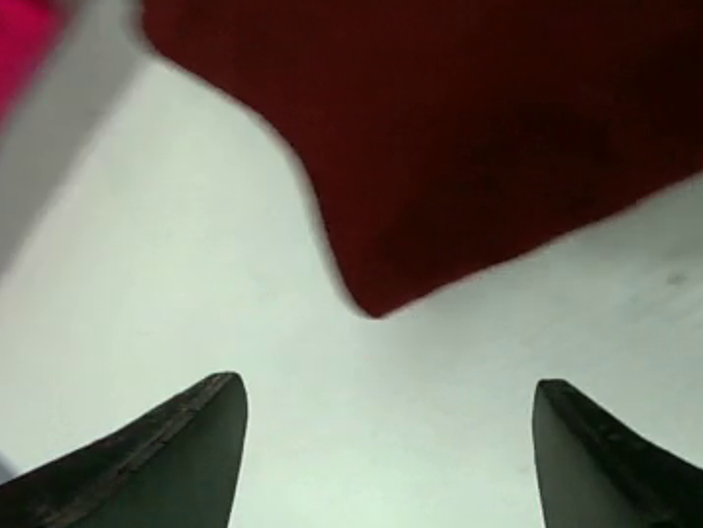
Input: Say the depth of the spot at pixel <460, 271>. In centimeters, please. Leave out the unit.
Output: 17.4
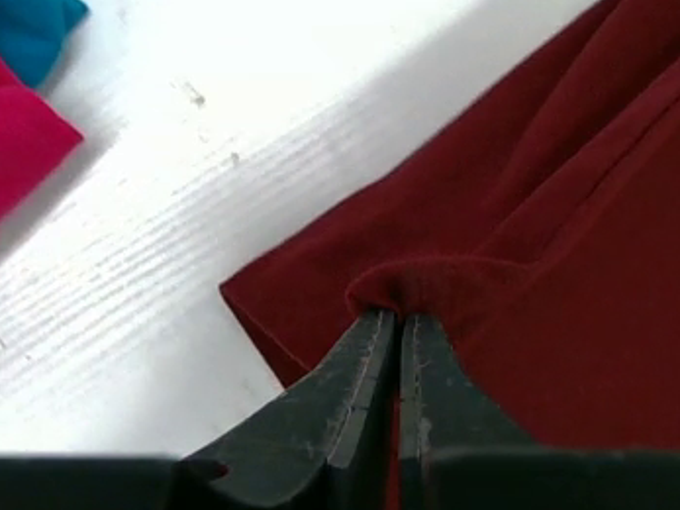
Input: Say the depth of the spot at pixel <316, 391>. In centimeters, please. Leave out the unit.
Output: 10.2
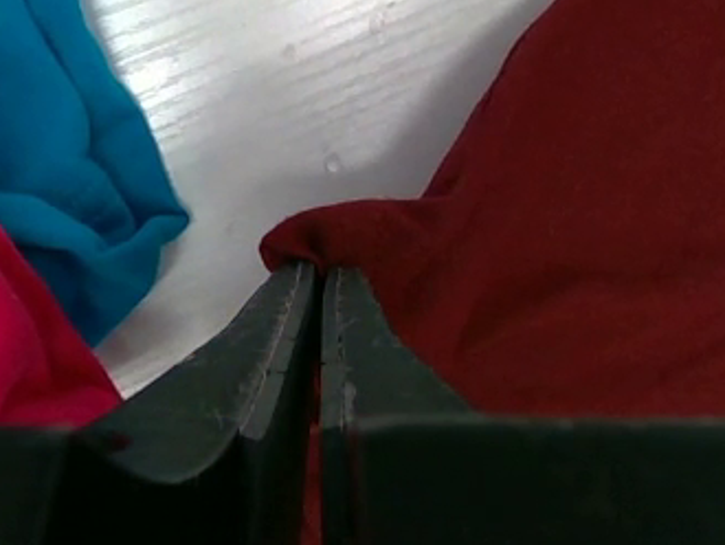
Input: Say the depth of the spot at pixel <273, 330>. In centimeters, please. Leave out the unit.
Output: 10.9
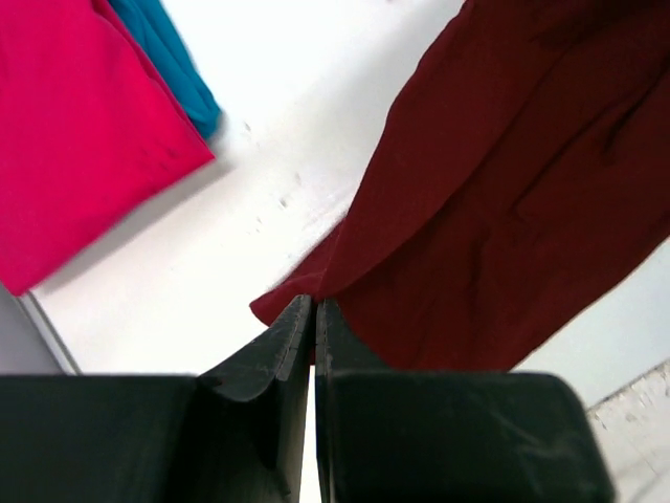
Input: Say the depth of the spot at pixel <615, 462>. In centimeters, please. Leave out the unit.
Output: 38.0
